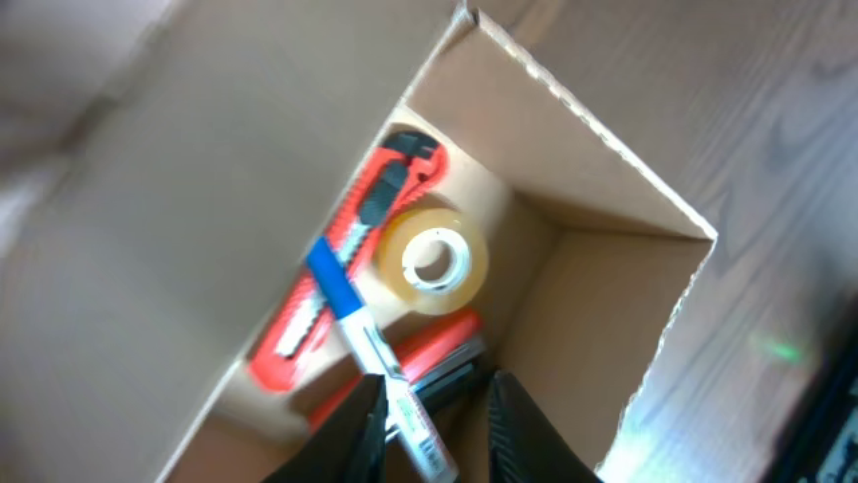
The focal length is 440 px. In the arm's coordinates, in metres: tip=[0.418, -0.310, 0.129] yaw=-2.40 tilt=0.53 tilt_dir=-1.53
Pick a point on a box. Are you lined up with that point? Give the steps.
Box: at (177, 230)
Going straight down, the gripper lands at: (344, 303)
Error right in the picture ≈ -0.060 m
Error up in the picture ≈ 0.034 m
Picture right, in the arm's axes = (cos(yaw), sin(yaw)) = (cos(-2.40), sin(-2.40)) = (-0.737, -0.675)
Picture up, in the arm's axes = (-sin(yaw), cos(yaw)) = (0.675, -0.737)
Move = error right × picture right + error up × picture up = -0.060 × (-0.737, -0.675) + 0.034 × (0.675, -0.737) = (0.067, 0.015) m
Goal = tip + move = (0.418, -0.310) + (0.067, 0.015) = (0.485, -0.295) m
Length of the move = √(0.067² + 0.015²) = 0.069 m
Lined up (within 0.02 m)? 0.069 ≥ 0.02, so no
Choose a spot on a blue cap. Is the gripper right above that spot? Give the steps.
Blue cap: at (323, 262)
Going straight down, the gripper lands at: (344, 303)
Error right in the picture ≈ -0.009 m
Error up in the picture ≈ 0.019 m
Picture right, in the arm's axes = (cos(yaw), sin(yaw)) = (cos(-2.40), sin(-2.40)) = (-0.737, -0.675)
Picture up, in the arm's axes = (-sin(yaw), cos(yaw)) = (0.675, -0.737)
Move = error right × picture right + error up × picture up = -0.009 × (-0.737, -0.675) + 0.019 × (0.675, -0.737) = (0.019, -0.008) m
Goal = tip + move = (0.418, -0.310) + (0.019, -0.008) = (0.437, -0.318) m
Length of the move = √(0.019² + (-0.008)²) = 0.021 m
Lined up (within 0.02 m)? 0.021 ≥ 0.02, so no
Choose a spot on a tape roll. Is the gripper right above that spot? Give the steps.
Tape roll: at (433, 232)
Going straight down, the gripper lands at: (344, 303)
Error right in the picture ≈ 0.047 m
Error up in the picture ≈ 0.031 m
Picture right, in the arm's axes = (cos(yaw), sin(yaw)) = (cos(-2.40), sin(-2.40)) = (-0.737, -0.675)
Picture up, in the arm's axes = (-sin(yaw), cos(yaw)) = (0.675, -0.737)
Move = error right × picture right + error up × picture up = 0.047 × (-0.737, -0.675) + 0.031 × (0.675, -0.737) = (-0.014, -0.055) m
Goal = tip + move = (0.418, -0.310) + (-0.014, -0.055) = (0.404, -0.365) m
Length of the move = √((-0.014)² + (-0.055)²) = 0.057 m
Lined up (within 0.02 m)? 0.057 ≥ 0.02, so no
